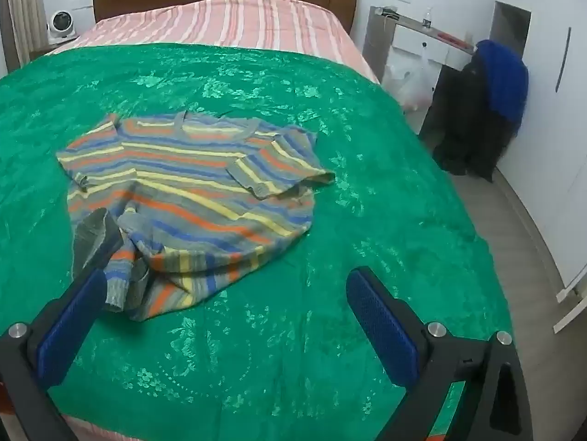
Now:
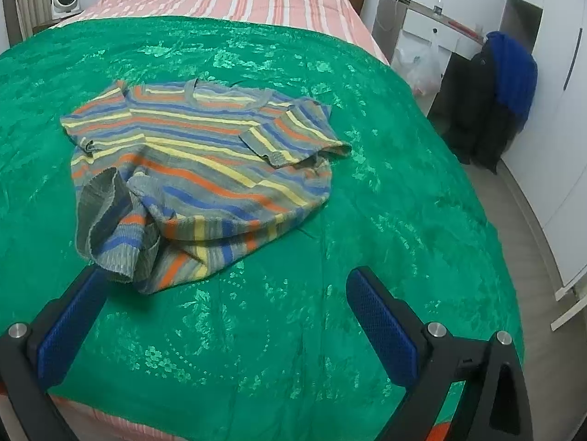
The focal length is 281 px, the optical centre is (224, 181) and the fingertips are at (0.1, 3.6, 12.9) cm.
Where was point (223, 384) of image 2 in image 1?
[209, 402]
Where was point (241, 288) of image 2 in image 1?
[224, 316]
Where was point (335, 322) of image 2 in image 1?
[315, 344]
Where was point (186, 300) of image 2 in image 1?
[174, 326]
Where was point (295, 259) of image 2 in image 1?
[276, 287]
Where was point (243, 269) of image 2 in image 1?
[226, 297]
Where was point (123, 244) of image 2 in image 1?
[114, 278]
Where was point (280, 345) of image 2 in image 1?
[261, 367]
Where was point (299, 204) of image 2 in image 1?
[281, 234]
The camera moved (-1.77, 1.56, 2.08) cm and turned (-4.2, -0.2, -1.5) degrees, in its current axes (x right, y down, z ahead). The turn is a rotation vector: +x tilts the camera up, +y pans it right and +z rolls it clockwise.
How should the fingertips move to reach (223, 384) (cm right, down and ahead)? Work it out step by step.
Match in image 1: (209, 402)
Lens distortion: too large to triangulate
Depth by eye ≈ 18.9 cm
Right of the camera ≈ -0.1 cm
Down from the camera ≈ 16.9 cm
Offset = (right, down, depth) - fingertips = (-0.1, 16.9, 18.9) - (0.1, 3.6, 12.9) = (-0.2, 13.3, 6.0) cm
Would closing now pinch that exact spot? no
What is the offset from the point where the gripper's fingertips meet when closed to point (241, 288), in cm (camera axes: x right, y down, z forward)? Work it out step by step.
Match in image 1: (224, 316)
Lens distortion: small
Corrected for the turn = (224, 316) rotated by (4.2, 0.2, 1.5) degrees = (222, 291)
Shift in x = 222 - 241 = -19 px
Pixels from centre = 222 - 224 = -2 px
Depth = (focal length * move right - pixels from centre * move ahead) / shift = (281 * (-1.77) - (-2) * 2.08) / (-19) = (-497.37 - (-4.16)) / (-19) = -493.21 / (-19) = 26.0 cm
Right of the camera ≈ 1.6 cm
Down from the camera ≈ 10.4 cm
Offset = (right, down, depth) - fingertips = (1.6, 10.4, 26.0) - (0.1, 3.6, 12.9) = (1.5, 6.8, 13.1) cm
Would closing now pinch that exact spot? no
